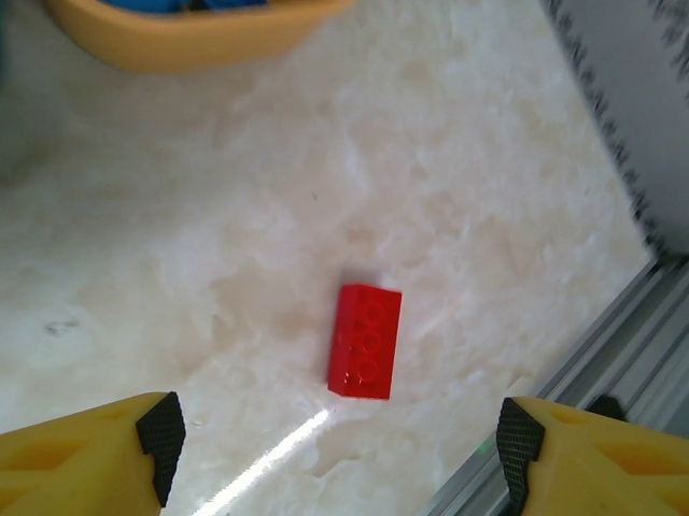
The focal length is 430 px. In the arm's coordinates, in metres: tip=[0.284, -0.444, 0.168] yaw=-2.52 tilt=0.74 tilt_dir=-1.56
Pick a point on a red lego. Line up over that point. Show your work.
Red lego: pixel (364, 340)
Spot straight below the gripper: (211, 356)
Offset right in the picture ≈ 0.081 m
Offset up in the picture ≈ 0.008 m
Picture right, in the arm's axes = (cos(yaw), sin(yaw)) = (cos(-2.52), sin(-2.52)) = (-0.813, -0.582)
Picture up, in the arm's axes = (-sin(yaw), cos(yaw)) = (0.582, -0.813)
Move = offset right × picture right + offset up × picture up = 0.081 × (-0.813, -0.582) + 0.008 × (0.582, -0.813) = (-0.061, -0.054) m
Target = tip + move = (0.284, -0.444) + (-0.061, -0.054) = (0.223, -0.498) m
Length of the move = √((-0.061)² + (-0.054)²) = 0.081 m
Lined up before the move (within 0.02 m)? 0.081 ≥ 0.02, so no
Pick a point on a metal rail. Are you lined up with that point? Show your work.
Metal rail: pixel (603, 354)
Spot straight below the gripper: (211, 356)
Offset right in the picture ≈ 0.331 m
Offset up in the picture ≈ -0.012 m
Picture right, in the arm's axes = (cos(yaw), sin(yaw)) = (cos(-2.52), sin(-2.52)) = (-0.813, -0.582)
Picture up, in the arm's axes = (-sin(yaw), cos(yaw)) = (0.582, -0.813)
Move = offset right × picture right + offset up × picture up = 0.331 × (-0.813, -0.582) + (-0.012) × (0.582, -0.813) = (-0.276, -0.183) m
Target = tip + move = (0.284, -0.444) + (-0.276, -0.183) = (0.008, -0.627) m
Length of the move = √((-0.276)² + (-0.183)²) = 0.331 m
Lined up (within 0.02 m)? 0.331 ≥ 0.02, so no
